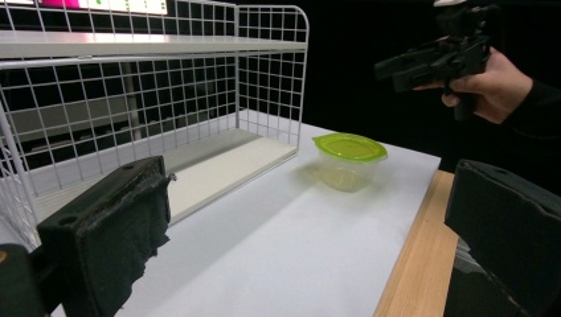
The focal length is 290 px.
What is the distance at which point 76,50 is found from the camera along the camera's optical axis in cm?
20.7

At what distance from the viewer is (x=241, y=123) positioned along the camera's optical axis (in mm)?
687

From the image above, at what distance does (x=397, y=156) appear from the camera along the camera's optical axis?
0.573m

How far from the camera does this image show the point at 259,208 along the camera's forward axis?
0.382 meters

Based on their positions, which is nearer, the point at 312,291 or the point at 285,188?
the point at 312,291

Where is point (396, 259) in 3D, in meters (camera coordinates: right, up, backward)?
(0.125, -0.109, -0.309)

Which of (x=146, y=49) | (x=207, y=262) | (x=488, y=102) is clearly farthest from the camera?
(x=488, y=102)

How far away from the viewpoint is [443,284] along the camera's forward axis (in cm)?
30.7

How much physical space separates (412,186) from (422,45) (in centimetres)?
21.5

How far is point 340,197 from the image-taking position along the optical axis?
41.9 cm

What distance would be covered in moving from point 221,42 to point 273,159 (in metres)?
0.221

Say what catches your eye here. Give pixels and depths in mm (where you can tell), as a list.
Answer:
- container (348,159): 394 mm
- rack (152,105)
- table (285,243): 321 mm

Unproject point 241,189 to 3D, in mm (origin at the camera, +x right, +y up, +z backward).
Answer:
(-57, -45, -419)

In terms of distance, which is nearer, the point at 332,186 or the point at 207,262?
the point at 207,262

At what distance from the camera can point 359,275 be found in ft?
0.939

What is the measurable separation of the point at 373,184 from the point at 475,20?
0.254 metres

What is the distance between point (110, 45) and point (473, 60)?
14.91 inches

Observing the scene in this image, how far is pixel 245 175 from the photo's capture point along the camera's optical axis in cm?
43.2
